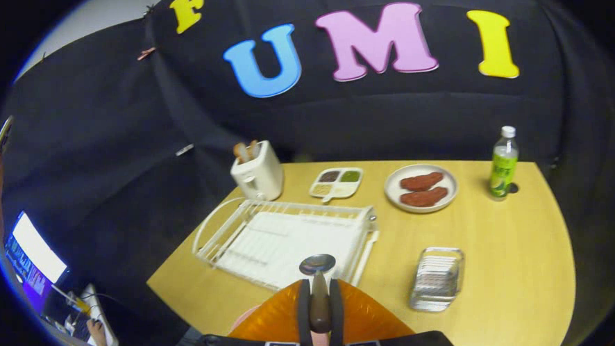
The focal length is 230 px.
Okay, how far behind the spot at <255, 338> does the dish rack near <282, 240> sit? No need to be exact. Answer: 0.47 meters
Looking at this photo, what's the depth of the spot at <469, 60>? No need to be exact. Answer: 0.48 meters
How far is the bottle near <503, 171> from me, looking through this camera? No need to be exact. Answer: 0.38 meters
